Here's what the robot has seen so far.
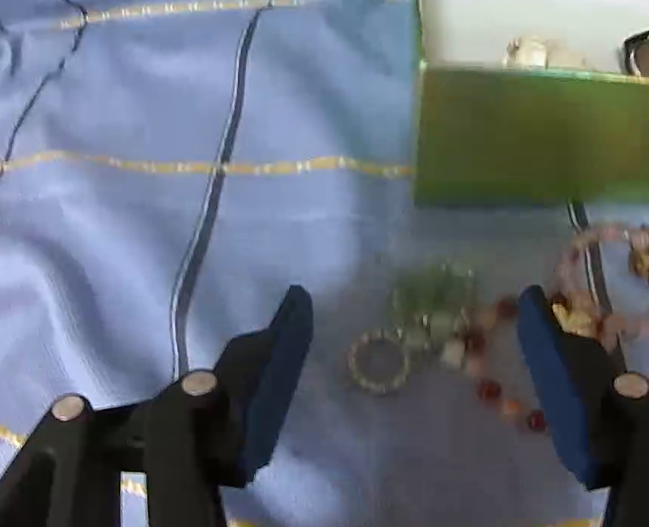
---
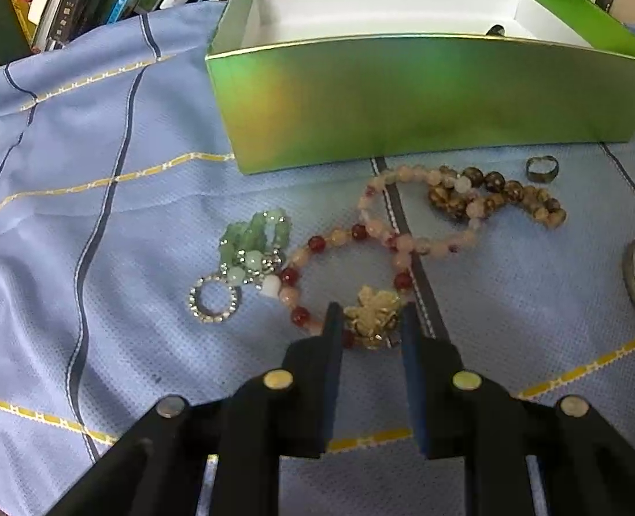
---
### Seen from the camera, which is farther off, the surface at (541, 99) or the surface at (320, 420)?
the surface at (541, 99)

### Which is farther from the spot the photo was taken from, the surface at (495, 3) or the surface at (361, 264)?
the surface at (495, 3)

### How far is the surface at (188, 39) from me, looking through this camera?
approximately 262 millimetres

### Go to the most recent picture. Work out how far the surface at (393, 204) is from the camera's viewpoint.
approximately 169 millimetres

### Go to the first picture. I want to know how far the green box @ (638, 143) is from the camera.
approximately 142 millimetres

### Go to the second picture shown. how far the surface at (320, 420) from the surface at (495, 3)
approximately 385 millimetres

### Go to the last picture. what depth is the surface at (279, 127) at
approximately 157 millimetres

